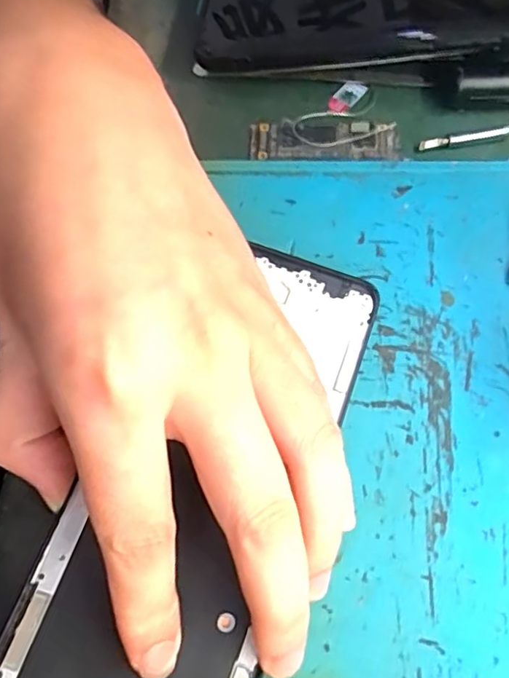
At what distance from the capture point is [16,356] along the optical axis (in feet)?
0.540

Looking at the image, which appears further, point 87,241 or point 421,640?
point 421,640

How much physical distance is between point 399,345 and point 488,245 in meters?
0.056

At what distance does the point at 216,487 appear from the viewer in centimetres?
14.1

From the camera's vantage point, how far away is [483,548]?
17.3cm

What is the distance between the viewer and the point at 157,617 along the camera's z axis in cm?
15.5

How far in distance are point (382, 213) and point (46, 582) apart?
0.175 m

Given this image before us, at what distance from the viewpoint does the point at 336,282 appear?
20.4 centimetres

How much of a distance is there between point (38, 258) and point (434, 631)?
0.509 ft

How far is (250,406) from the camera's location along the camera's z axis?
14.5 centimetres

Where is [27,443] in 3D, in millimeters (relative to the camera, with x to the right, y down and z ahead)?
(-65, 30, 168)

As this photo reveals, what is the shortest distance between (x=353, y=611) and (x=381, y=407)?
0.066 m

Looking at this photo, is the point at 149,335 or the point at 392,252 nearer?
the point at 149,335

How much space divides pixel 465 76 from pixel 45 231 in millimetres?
182

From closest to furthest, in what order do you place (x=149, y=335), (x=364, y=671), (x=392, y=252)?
(x=149, y=335) < (x=364, y=671) < (x=392, y=252)

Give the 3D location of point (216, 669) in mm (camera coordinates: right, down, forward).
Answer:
(-11, 97, 165)

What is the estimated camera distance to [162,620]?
157 mm

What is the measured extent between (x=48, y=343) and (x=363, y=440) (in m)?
0.107

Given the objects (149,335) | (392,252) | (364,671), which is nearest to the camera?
(149,335)

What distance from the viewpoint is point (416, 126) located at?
238 millimetres

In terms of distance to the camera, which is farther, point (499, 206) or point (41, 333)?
point (499, 206)

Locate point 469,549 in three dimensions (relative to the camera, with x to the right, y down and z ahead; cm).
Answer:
(6.9, 6.8, 17.3)

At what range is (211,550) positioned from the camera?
0.559ft
